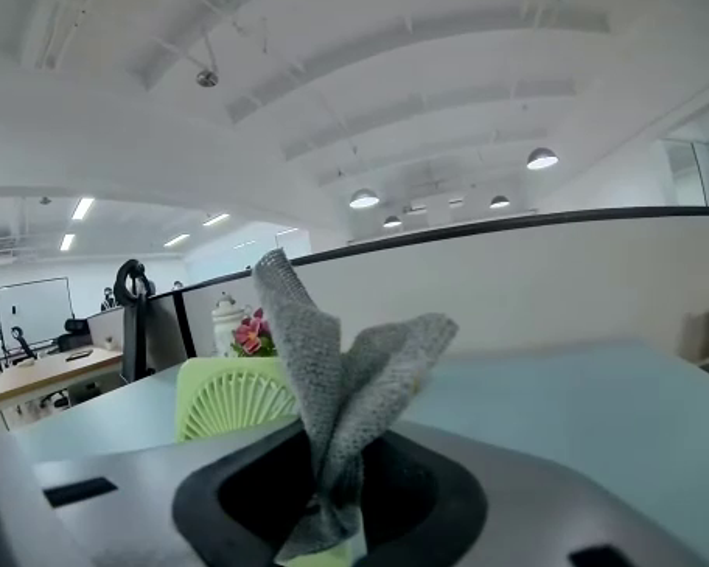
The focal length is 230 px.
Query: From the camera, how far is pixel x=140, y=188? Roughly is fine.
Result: 1.8 m
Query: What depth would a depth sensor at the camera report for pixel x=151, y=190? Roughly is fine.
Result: 1.9 m
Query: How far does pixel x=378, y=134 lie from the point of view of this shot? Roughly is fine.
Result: 3.9 m
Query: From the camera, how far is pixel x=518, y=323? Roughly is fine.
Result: 0.4 m
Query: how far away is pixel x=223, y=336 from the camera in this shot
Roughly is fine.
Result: 0.4 m
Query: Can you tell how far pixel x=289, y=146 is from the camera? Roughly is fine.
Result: 4.0 m
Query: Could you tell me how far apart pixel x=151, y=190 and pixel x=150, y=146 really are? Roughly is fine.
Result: 0.5 m
